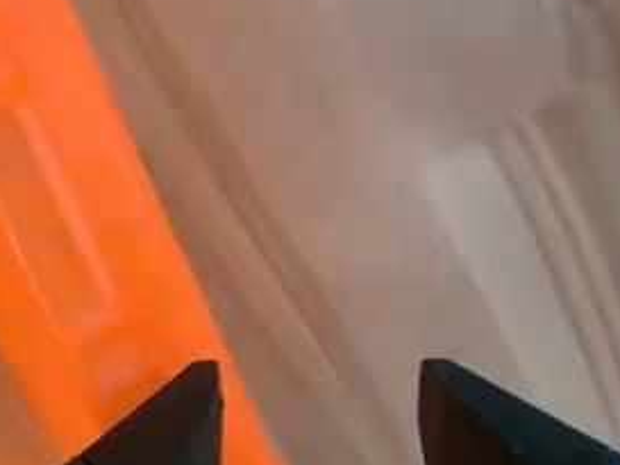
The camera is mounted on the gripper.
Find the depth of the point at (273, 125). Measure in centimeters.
17.2 cm, roughly.
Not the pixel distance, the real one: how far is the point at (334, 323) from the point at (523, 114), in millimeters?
~68 mm
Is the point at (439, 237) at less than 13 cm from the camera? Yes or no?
no
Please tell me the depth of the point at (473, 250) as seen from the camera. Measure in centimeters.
Approximately 17.5 cm.
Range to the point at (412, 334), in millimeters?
The point at (412, 334) sits about 186 mm away.
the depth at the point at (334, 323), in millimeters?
About 189 mm from the camera.
